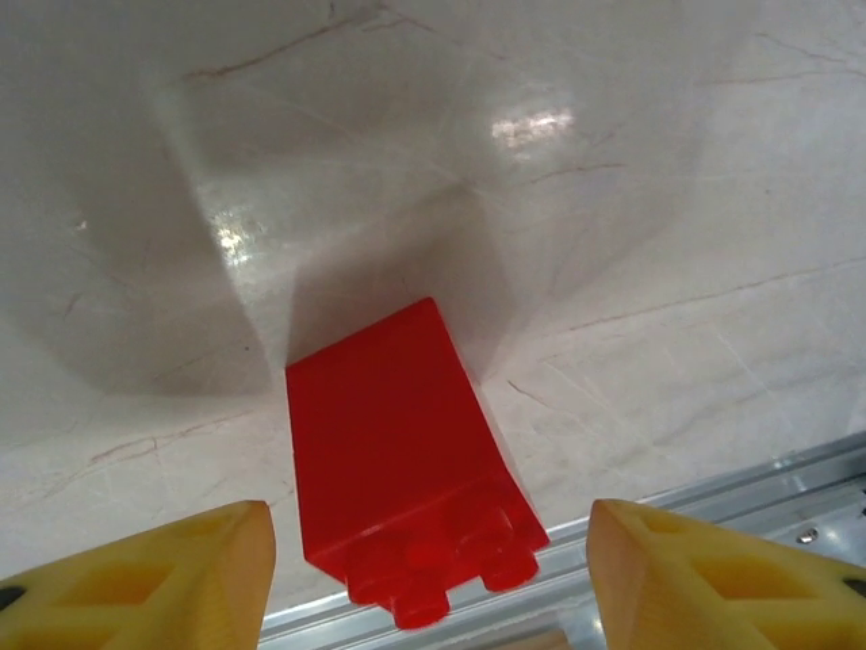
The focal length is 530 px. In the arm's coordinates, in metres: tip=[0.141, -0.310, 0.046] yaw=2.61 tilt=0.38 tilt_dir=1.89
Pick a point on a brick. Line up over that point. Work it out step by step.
Brick: pixel (399, 448)
Where the gripper would land: (429, 527)
Error right in the image ~ -0.004 m
Error up in the image ~ 0.021 m
Image right, in the arm's axes = (cos(yaw), sin(yaw)) = (cos(2.61), sin(2.61)) = (-0.862, 0.507)
Image up, in the arm's axes = (-sin(yaw), cos(yaw)) = (-0.507, -0.862)
Move = error right * image right + error up * image up = -0.004 * (-0.862, 0.507) + 0.021 * (-0.507, -0.862) = (-0.007, -0.020) m
Goal = tip + move = (0.141, -0.310) + (-0.007, -0.020) = (0.134, -0.330) m
Distance to move = sqrt((-0.007)**2 + (-0.020)**2) = 0.021 m
Lined up already (within 0.02 m)? 0.021 >= 0.02, so no
